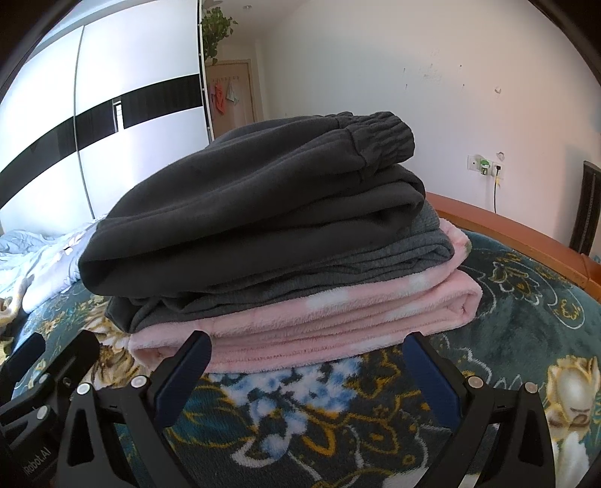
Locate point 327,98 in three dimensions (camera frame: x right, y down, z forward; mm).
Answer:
(207, -1436, 1642)

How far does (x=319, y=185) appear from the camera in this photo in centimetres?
12.7

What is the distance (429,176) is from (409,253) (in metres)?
1.498

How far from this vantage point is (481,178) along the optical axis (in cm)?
100.4

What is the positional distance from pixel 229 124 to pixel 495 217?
2.980 m

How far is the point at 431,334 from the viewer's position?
0.555 ft

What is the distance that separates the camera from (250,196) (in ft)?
0.385

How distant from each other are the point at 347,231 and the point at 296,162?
0.053 meters

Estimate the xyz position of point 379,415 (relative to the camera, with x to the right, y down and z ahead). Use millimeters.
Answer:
(50, 102, 122)

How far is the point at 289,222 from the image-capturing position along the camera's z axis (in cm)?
13.9

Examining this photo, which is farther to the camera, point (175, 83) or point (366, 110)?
point (366, 110)

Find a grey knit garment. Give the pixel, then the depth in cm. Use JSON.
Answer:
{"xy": [375, 270], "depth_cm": 15.4}

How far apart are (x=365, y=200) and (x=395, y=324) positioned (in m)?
0.095

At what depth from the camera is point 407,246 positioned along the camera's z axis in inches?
5.87

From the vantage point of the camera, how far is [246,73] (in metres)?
2.191

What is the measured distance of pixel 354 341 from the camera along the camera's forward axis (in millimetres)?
161

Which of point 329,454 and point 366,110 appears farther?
point 366,110

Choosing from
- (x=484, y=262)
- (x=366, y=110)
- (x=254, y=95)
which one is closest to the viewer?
(x=484, y=262)
